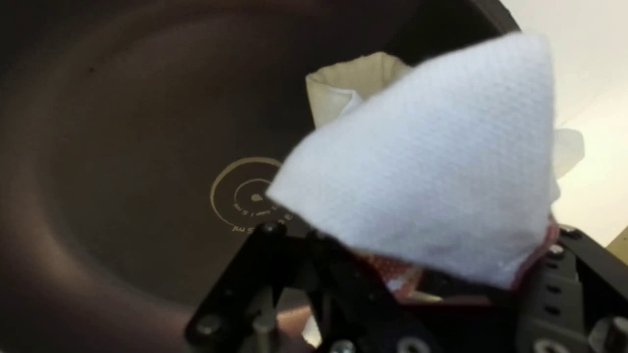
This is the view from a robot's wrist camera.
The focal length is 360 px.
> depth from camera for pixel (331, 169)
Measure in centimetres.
Estimated at 12.4 cm.
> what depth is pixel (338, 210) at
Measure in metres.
Looks like 0.121 m.
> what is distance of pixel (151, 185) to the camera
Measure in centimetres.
Pixel (151, 185) sits about 21.4 cm away.
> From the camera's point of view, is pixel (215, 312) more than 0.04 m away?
Yes
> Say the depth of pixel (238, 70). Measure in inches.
About 7.3 in from the camera.
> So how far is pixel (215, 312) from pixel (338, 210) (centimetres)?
The distance is about 5.0 cm.
